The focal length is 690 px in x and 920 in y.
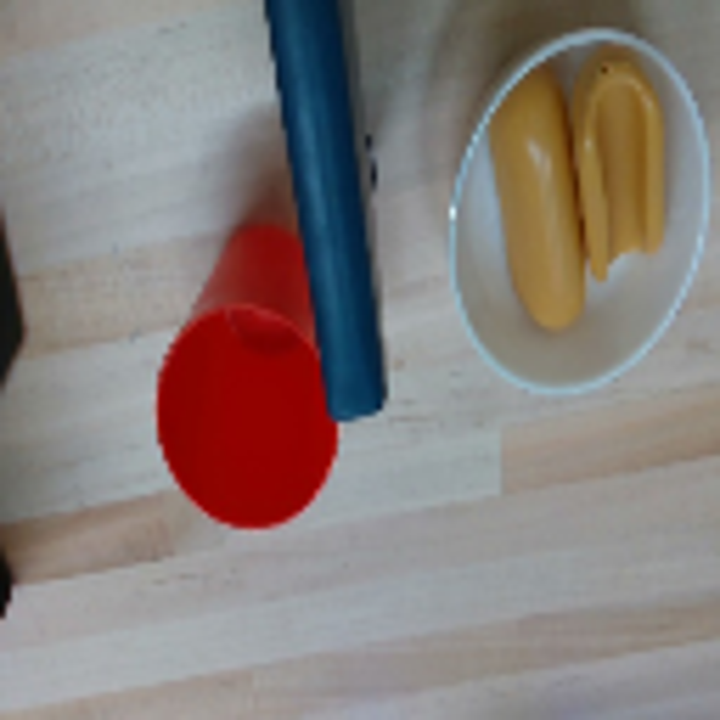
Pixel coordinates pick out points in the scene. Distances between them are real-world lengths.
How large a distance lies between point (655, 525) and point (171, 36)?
1.023 feet

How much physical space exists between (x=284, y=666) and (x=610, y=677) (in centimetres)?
19.9

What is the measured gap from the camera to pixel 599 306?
0.317 metres

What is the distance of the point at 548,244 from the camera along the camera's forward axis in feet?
0.961

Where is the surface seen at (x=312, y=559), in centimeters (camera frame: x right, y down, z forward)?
(-2.8, 8.6, 39.7)

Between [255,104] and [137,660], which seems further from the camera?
[137,660]

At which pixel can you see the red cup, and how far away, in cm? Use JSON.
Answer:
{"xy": [250, 407], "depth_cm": 31.7}

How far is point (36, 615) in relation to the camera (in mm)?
409

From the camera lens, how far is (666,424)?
0.365m

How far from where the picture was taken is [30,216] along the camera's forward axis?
0.326 metres

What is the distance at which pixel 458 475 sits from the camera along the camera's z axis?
1.235 feet

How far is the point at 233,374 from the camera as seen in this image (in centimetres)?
32.7

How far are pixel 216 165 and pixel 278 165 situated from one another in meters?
0.028

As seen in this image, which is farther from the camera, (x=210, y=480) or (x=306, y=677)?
(x=306, y=677)

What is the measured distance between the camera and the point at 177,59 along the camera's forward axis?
0.301 m

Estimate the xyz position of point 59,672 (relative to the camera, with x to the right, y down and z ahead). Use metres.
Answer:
(-0.183, 0.142, 0.424)

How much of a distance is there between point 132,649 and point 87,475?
0.309 ft
